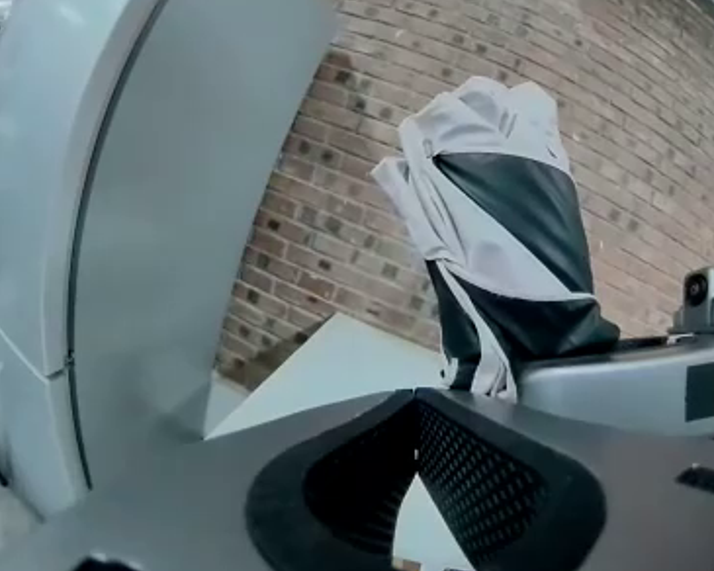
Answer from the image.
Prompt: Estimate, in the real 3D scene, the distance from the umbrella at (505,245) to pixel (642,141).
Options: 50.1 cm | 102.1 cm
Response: 102.1 cm

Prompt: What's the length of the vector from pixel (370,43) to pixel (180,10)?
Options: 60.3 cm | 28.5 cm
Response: 60.3 cm

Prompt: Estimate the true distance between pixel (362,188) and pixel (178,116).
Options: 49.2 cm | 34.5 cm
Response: 49.2 cm

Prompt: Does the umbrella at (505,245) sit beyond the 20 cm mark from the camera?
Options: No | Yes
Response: No

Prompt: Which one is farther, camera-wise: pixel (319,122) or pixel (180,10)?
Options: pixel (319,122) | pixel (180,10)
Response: pixel (319,122)

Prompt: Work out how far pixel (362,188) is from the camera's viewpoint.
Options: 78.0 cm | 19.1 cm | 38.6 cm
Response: 78.0 cm

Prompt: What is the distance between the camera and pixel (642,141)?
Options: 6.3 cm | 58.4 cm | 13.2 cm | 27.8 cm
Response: 58.4 cm

